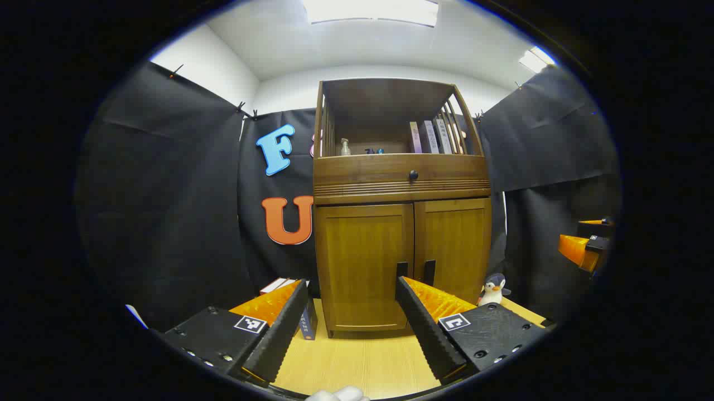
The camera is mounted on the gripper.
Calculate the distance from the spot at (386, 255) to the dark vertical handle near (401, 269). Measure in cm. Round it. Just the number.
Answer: 6
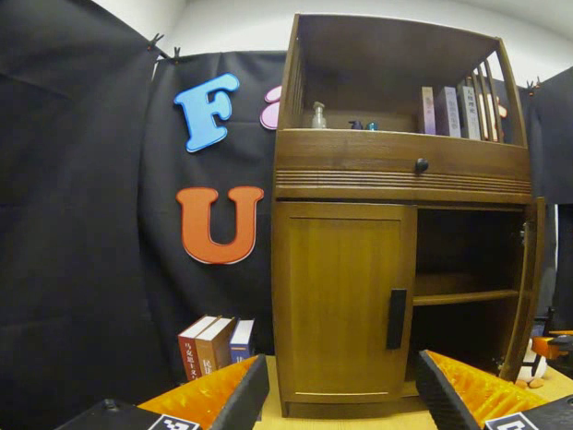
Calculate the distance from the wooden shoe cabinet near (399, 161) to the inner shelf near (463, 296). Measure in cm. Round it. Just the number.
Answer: 35
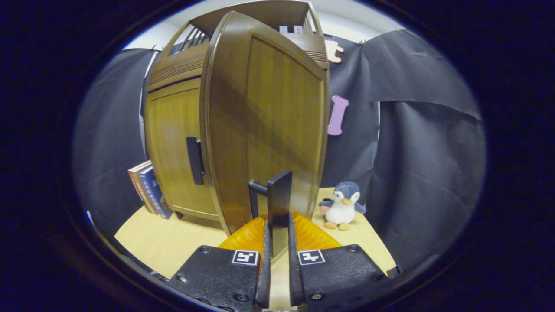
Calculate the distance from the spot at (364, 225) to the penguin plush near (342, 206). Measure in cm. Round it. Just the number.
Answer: 19
